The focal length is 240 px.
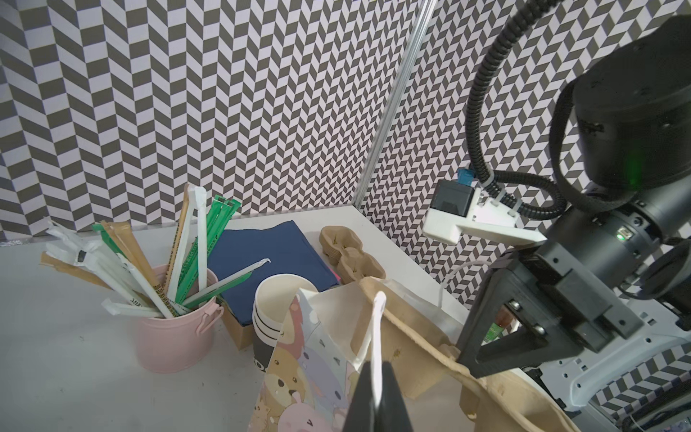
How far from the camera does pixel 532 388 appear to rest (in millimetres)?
229

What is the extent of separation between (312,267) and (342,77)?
20.29 inches

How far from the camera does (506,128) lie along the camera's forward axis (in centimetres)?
68.0

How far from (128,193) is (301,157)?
40.5 cm

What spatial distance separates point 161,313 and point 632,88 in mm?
457

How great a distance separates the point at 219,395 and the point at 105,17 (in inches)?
21.31

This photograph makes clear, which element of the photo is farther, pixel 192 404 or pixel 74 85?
pixel 74 85

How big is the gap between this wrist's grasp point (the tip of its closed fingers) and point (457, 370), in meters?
0.116

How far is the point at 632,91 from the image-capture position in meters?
0.127

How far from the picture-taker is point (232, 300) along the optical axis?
1.323 ft

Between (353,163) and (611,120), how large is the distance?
2.750 ft

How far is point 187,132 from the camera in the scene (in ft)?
1.645

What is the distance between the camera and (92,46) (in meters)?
0.363

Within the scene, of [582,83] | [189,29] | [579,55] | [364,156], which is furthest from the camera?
[364,156]

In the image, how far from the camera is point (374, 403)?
69 mm

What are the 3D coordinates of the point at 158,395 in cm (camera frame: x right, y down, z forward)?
(-27.6, 20.2, 32.1)

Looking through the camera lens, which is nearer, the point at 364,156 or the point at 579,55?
the point at 579,55

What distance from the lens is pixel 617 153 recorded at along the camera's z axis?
0.464 feet

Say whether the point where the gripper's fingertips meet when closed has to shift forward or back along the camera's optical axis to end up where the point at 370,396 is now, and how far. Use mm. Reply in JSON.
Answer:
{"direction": "back", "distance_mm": 23}

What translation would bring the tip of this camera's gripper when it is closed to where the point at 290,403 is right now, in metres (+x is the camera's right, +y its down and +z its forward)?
(-0.057, 0.070, 0.088)

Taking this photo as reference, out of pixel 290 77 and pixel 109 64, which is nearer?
pixel 109 64

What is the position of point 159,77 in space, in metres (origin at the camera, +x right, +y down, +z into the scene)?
(-0.364, -0.256, 0.429)

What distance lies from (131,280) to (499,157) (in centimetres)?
81.6

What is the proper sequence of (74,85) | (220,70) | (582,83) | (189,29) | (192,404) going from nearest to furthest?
(582,83)
(192,404)
(74,85)
(189,29)
(220,70)

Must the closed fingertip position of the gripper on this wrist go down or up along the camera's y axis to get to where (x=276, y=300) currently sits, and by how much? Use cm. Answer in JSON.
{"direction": "down", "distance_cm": 5.0}

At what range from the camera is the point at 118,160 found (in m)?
0.448

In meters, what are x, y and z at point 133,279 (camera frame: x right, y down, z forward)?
(-0.252, 0.048, 0.263)
